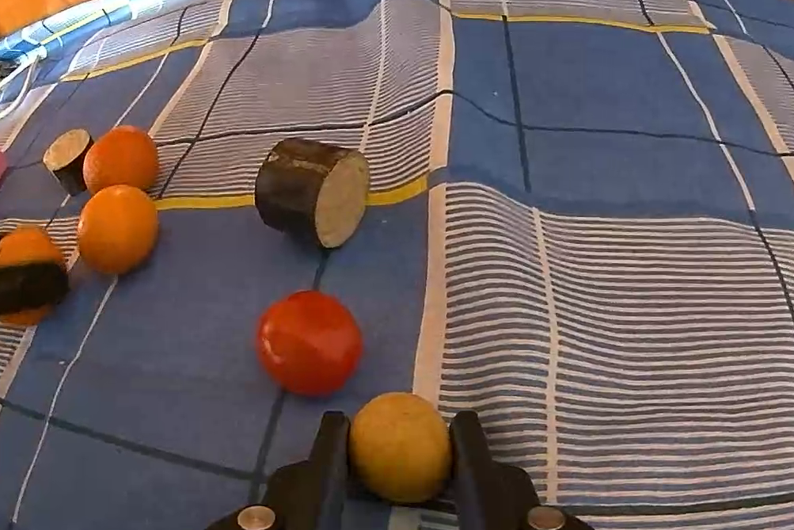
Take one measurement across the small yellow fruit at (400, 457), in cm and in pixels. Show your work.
Actual size ≈ 2.8 cm
Endpoints: (392, 392), (407, 505)
Apparent size = √((407 - 392)² + (505 - 392)²) = 114 px
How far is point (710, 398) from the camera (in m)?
0.12
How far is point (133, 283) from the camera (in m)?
0.18
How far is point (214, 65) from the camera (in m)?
0.27
